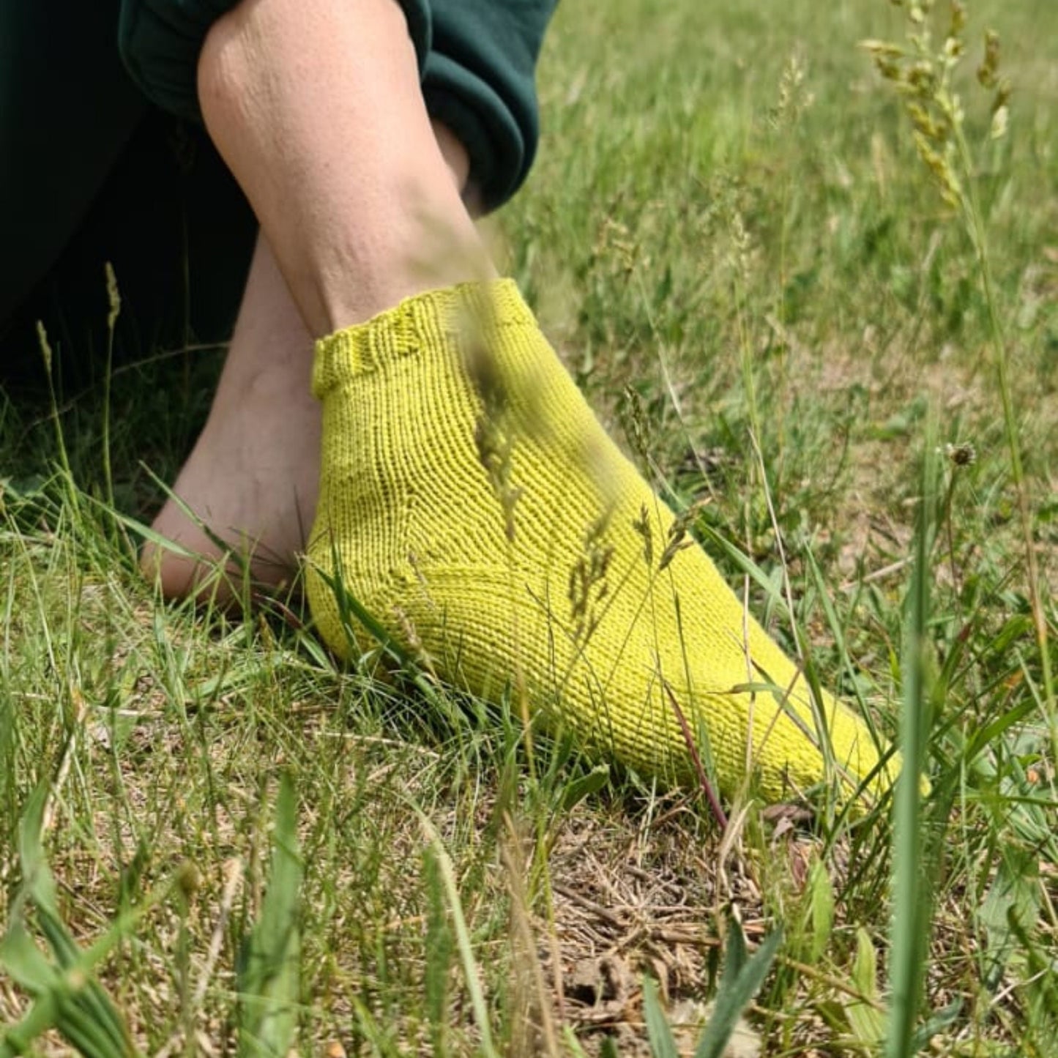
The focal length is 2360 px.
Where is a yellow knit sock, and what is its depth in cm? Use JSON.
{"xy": [539, 551], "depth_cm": 84.1}
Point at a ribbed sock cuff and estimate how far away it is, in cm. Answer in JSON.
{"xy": [418, 330], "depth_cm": 85.9}
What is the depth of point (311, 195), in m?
0.857
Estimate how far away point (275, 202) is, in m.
0.872
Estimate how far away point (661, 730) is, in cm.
79.3
